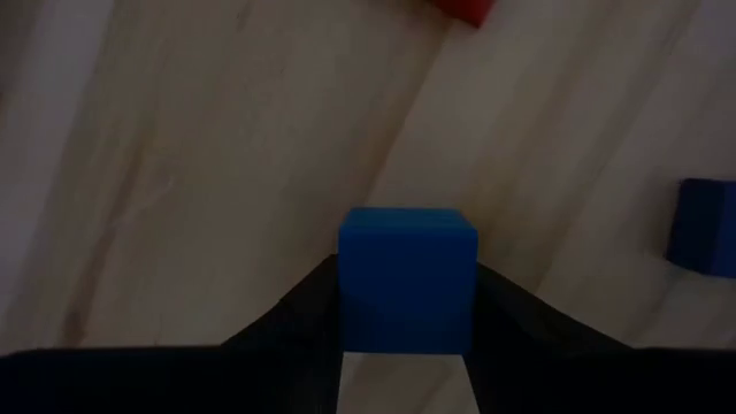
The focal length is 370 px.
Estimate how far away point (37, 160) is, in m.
0.116
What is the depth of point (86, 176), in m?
0.116
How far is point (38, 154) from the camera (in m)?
0.116
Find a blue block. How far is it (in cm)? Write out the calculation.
Pixel: (407, 248)
Opposite edges: (340, 279), (475, 282)
Apparent size = √((475 − 340)² + (282 − 279)²) = 135 px
Physical size ≈ 3.1 cm
Depth = focal length × physical size / apparent size = 370 × 3.1 / 135 = 8.5 cm
